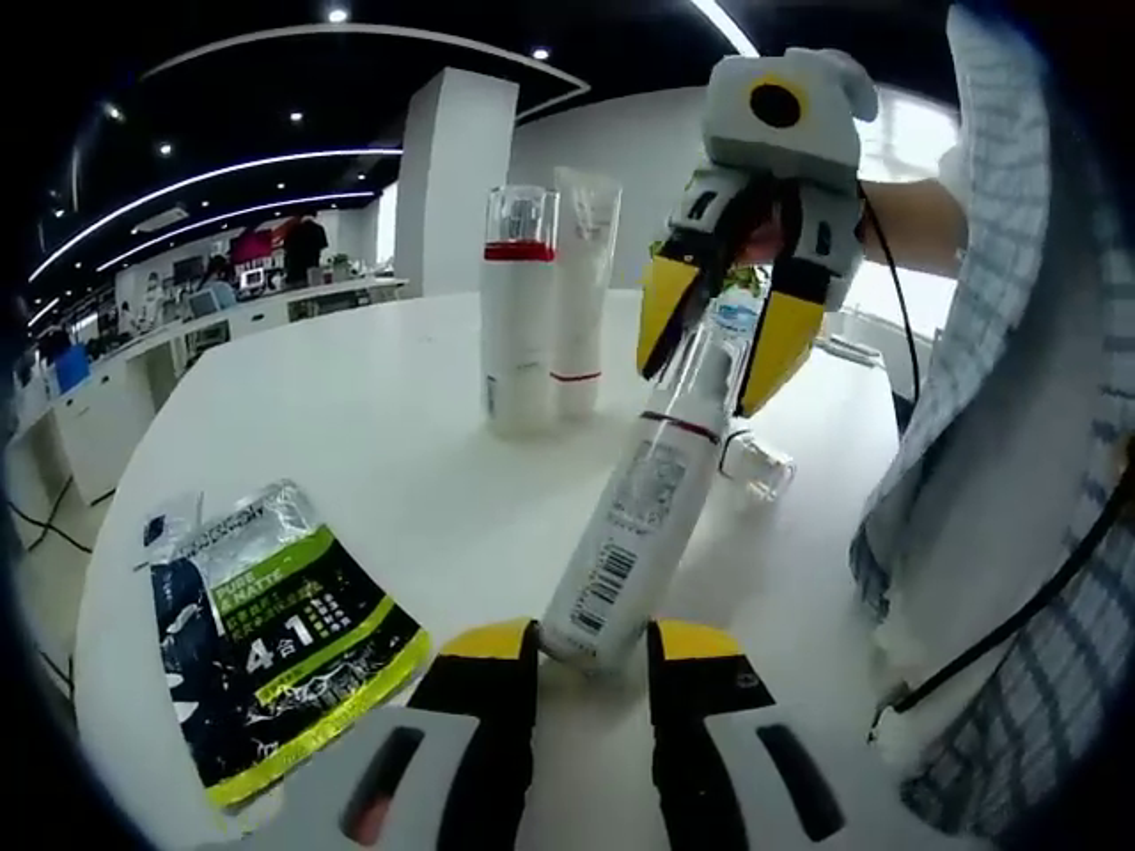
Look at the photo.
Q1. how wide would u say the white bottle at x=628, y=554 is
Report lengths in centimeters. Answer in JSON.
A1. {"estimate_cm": 3.0}

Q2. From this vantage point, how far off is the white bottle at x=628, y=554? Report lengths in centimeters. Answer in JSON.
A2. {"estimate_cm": 10.8}

